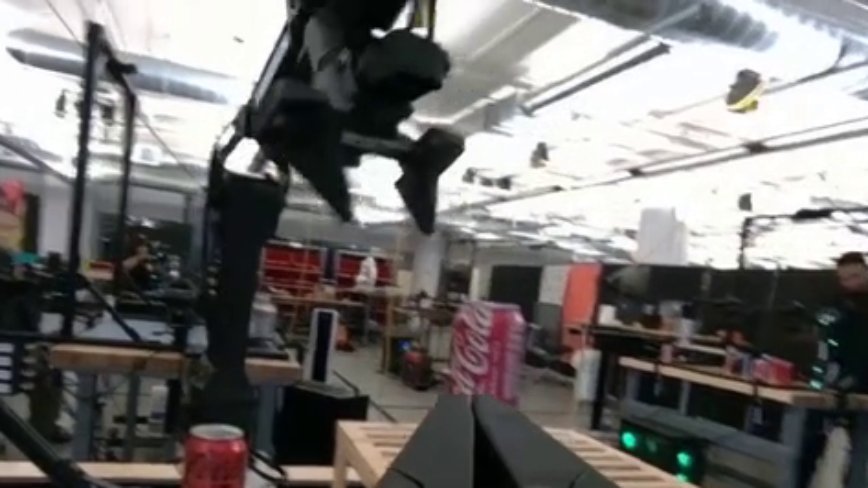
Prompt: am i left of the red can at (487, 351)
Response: yes

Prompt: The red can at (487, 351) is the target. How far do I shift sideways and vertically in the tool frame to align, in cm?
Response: right by 6, down by 15

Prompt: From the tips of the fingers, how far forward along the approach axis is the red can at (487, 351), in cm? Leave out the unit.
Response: 38

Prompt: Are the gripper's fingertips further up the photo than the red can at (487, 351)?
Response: no

